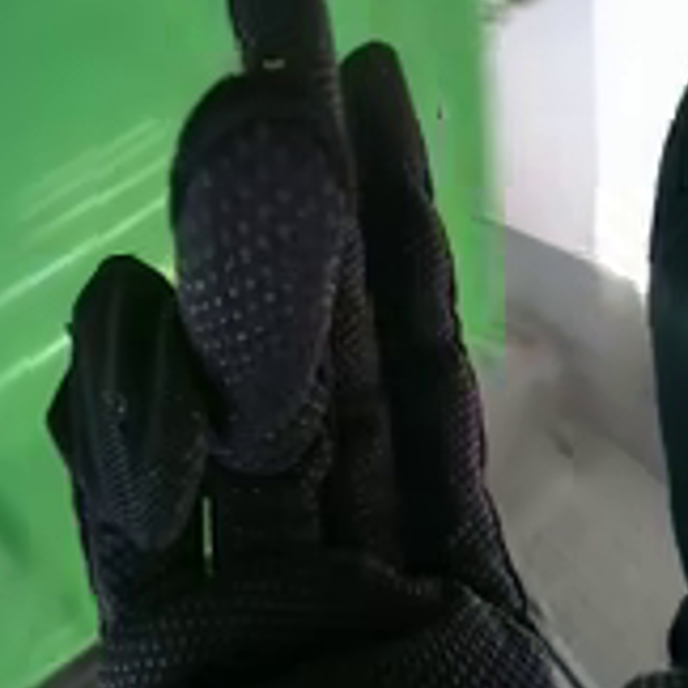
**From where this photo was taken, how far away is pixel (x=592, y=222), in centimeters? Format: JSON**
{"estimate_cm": 365.2}

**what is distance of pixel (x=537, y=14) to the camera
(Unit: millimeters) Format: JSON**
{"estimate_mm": 3294}

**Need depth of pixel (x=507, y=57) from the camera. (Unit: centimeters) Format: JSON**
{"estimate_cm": 354.0}

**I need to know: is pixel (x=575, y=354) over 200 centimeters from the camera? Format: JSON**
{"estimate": true}

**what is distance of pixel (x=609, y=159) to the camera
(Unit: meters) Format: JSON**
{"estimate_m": 3.405}

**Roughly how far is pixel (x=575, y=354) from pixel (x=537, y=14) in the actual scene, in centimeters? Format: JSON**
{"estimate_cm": 151.8}

